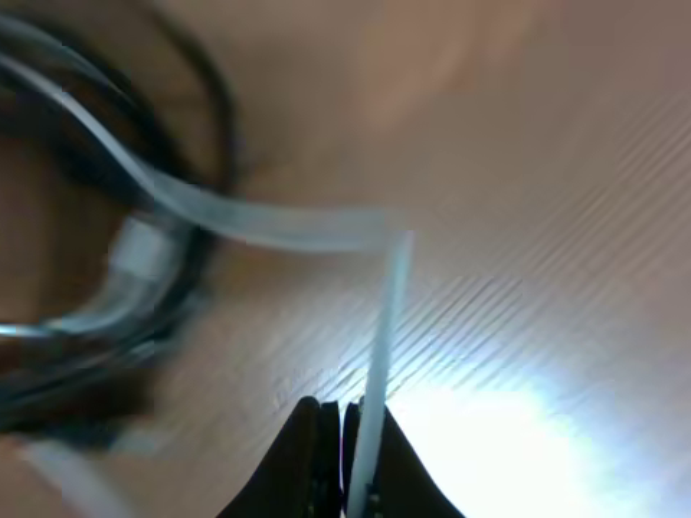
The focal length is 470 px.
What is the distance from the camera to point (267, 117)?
0.482 ft

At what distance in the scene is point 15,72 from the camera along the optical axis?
0.449 feet

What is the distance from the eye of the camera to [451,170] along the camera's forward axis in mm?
155

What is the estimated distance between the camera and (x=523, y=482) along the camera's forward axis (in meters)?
0.17

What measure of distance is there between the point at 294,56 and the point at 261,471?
0.406 ft

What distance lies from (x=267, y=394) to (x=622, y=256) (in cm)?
13.3

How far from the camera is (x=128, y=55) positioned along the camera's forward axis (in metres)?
0.14

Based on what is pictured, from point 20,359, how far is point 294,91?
12.1cm

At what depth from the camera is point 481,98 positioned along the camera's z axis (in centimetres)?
15.4

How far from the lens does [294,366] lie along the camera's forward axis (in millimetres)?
156

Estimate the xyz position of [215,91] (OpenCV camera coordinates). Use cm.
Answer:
(-4.1, -5.2, 14.5)

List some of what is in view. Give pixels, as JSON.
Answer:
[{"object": "white cable", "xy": [267, 223]}]

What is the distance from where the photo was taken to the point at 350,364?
0.16 meters

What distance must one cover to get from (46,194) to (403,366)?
0.13 metres

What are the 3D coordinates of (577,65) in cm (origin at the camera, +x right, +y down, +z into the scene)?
(7.8, -6.5, 15.6)
